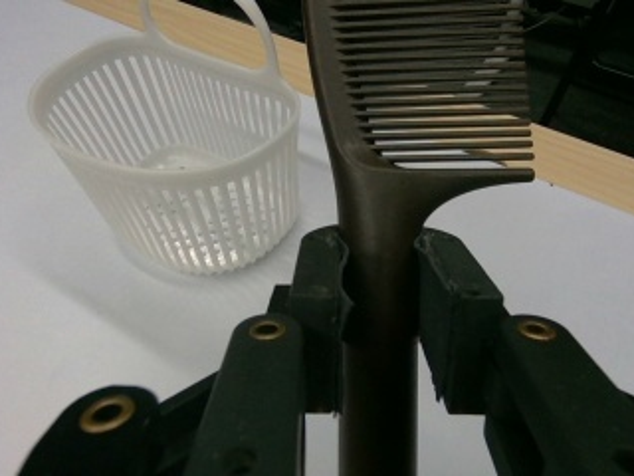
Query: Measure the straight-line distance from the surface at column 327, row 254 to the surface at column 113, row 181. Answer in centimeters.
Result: approx. 15.4 centimeters
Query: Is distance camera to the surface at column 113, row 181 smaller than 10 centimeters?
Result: no
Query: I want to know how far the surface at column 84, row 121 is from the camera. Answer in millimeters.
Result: approx. 258 millimeters
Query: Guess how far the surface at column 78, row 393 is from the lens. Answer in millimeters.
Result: approx. 228 millimeters
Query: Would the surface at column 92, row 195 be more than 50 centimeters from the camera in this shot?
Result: no
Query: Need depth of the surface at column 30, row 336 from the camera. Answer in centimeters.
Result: approx. 24.8 centimeters
